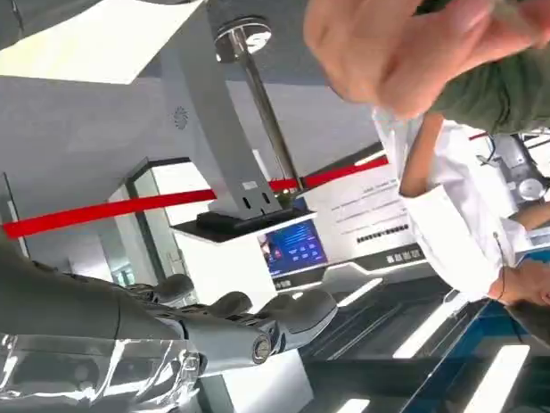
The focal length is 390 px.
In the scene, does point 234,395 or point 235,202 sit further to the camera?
point 234,395

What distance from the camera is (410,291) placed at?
16.843 ft

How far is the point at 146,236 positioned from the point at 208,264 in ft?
2.582

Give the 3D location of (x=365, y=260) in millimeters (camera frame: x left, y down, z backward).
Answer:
(-1229, 734, -5422)

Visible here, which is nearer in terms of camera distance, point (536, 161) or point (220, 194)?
point (220, 194)

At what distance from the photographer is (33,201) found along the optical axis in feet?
10.325

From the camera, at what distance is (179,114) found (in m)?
1.545

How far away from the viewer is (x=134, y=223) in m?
3.884

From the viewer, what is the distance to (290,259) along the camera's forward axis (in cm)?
564.3

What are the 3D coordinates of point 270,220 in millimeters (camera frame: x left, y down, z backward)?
(20, 53, -1432)

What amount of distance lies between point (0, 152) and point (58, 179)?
0.755 meters

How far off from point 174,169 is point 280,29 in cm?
187.4

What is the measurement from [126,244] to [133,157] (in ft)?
4.006

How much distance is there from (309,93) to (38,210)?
2675mm

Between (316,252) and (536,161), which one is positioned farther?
(316,252)

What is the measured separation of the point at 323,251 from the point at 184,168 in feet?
8.516

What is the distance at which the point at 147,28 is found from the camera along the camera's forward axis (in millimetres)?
529

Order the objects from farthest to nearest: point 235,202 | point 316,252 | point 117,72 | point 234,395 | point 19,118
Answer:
point 316,252 > point 234,395 > point 19,118 > point 235,202 > point 117,72

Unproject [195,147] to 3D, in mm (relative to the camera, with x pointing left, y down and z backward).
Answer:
(318, -234, -1515)

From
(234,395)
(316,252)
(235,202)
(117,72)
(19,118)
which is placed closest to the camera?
(117,72)

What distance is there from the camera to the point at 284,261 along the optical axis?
5.669 metres

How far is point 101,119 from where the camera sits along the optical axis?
234.7cm

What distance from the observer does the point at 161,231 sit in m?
3.595
